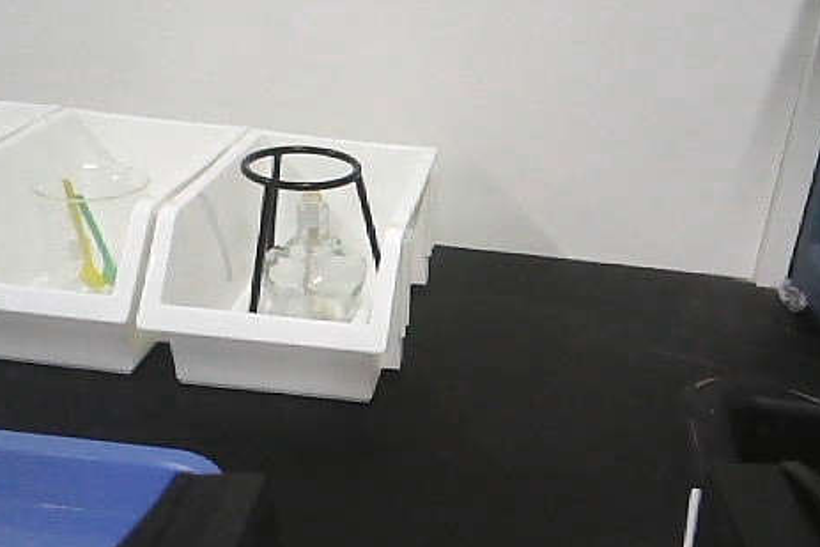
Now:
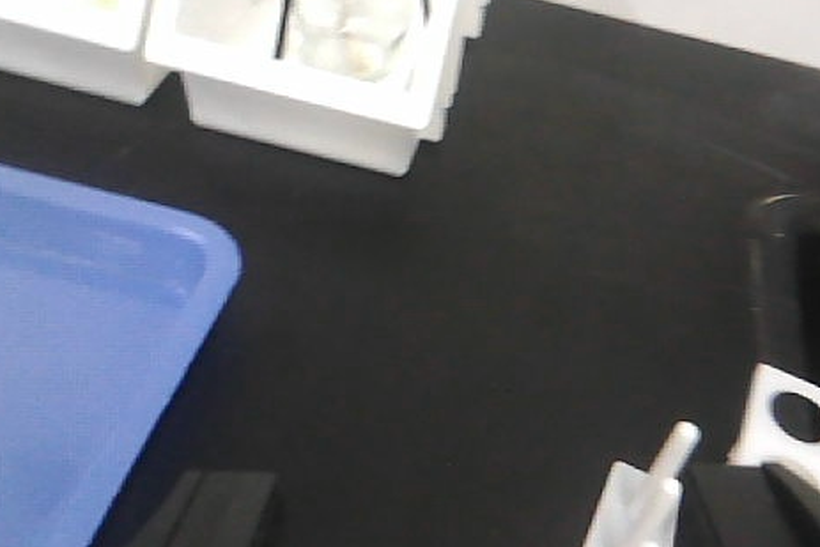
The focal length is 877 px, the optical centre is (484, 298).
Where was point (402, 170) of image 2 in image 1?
[368, 396]
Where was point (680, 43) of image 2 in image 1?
[603, 269]
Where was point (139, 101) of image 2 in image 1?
[129, 370]
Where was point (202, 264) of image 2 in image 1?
hidden
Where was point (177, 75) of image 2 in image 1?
[164, 343]
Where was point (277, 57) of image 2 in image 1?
[251, 312]
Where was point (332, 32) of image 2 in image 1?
[298, 291]
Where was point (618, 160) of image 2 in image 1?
[561, 367]
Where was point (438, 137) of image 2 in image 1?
[398, 365]
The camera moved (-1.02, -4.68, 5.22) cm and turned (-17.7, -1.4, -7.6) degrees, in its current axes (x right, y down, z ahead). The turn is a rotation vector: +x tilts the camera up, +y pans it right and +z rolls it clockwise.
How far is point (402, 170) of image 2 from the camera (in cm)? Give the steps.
Match in image 1: (368, 396)
Lens distortion: small
Corrected for the turn = (368, 396) rotated by (17.7, 1.4, 7.6) degrees = (394, 108)
Shift in y = 108 - 170 = -62 px
Pixels from centre = 108 - 298 = -190 px
Depth = (focal length * move down - pixels from centre * move ahead) / shift = (877 * (-4.68) - (-190) * 5.22) / (-62) = (-4104.36 - (-991.8)) / (-62) = -3112.56 / (-62) = 50.2 cm
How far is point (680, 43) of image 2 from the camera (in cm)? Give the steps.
Match in image 1: (603, 269)
Lens distortion: small
Corrected for the turn = (603, 269) rotated by (17.7, 1.4, 7.6) degrees = (654, 5)
Shift in y = 5 - 43 = -38 px
Pixels from centre = 5 - 298 = -293 px
Depth = (focal length * move down - pixels from centre * move ahead) / shift = (877 * (-4.68) - (-293) * 5.22) / (-38) = (-4104.36 - (-1529.46)) / (-38) = -2574.9 / (-38) = 67.8 cm
